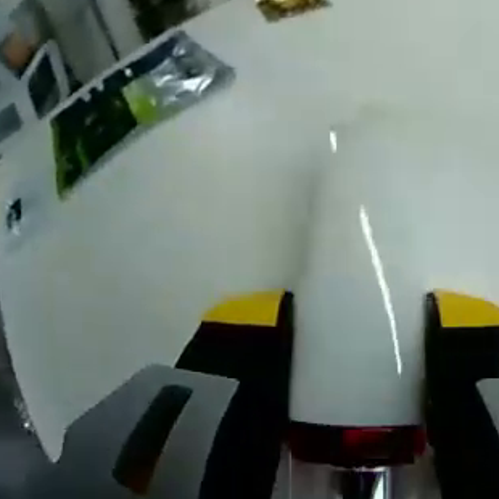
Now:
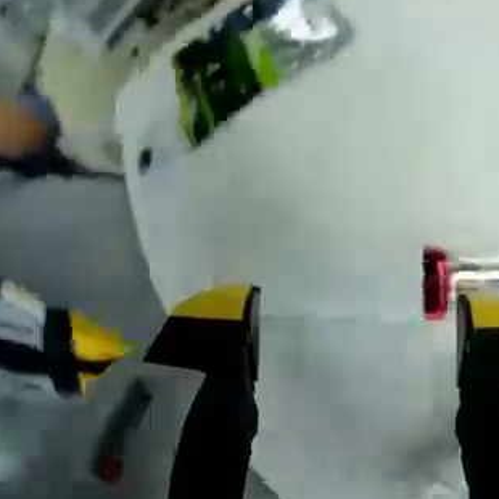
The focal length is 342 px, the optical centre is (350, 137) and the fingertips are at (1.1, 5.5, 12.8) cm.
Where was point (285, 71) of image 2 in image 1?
[164, 113]
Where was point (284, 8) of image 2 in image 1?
[162, 64]
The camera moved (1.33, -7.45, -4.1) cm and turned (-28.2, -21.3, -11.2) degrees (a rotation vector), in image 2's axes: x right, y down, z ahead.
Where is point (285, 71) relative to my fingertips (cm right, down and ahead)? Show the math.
Same point in image 1: (164, 113)
Lens distortion: noticeable, but triangulation still works here
Without the rotation = (164, 113) rotated by (28.2, 21.3, 11.2) degrees = (314, -91)
Parallax in y = -91 - 71 = -162 px
Pixels from centre = -91 - 137 = -228 px
Depth = (focal length * move down - pixels from centre * move ahead) / parallax = (342 * (-7.45) - (-228) * (-4.1)) / (-162) = (-2547.9 - 934.8) / (-162) = -3482.7 / (-162) = 21.5 cm
Right of the camera = (x - centre x) * depth / focal length = (285 - 350) * 21.5 / 342 = -4.1 cm
Down from the camera = (y - centre y) * depth / focal length = (71 - 137) * 21.5 / 342 = -4.1 cm
Offset = (right, down, depth) - fingertips = (-4.1, -4.1, 21.5) - (1.1, 5.5, 12.8) = (-5.2, -9.6, 8.7) cm
Would closing now pinch that exact spot? no
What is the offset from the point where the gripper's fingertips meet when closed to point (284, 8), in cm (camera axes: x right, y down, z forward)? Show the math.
Same point in image 1: (162, 64)
Lens distortion: noticeable, but triangulation still works here
Without the rotation = (162, 64) rotated by (28.2, 21.3, 11.2) degrees = (315, -158)
Parallax in y = -158 - 8 = -166 px
Pixels from centre = -158 - 137 = -295 px
Depth = (focal length * move down - pixels from centre * move ahead) / parallax = (342 * (-7.45) - (-295) * (-4.1)) / (-166) = (-2547.9 - 1209.5) / (-166) = -3757.4 / (-166) = 22.6 cm
Right of the camera: about -4.7 cm
Down from the camera: about -9.1 cm
Offset = (right, down, depth) - fingertips = (-4.7, -9.1, 22.6) - (1.1, 5.5, 12.8) = (-5.8, -14.6, 9.8) cm
Would closing now pinch that exact spot? no
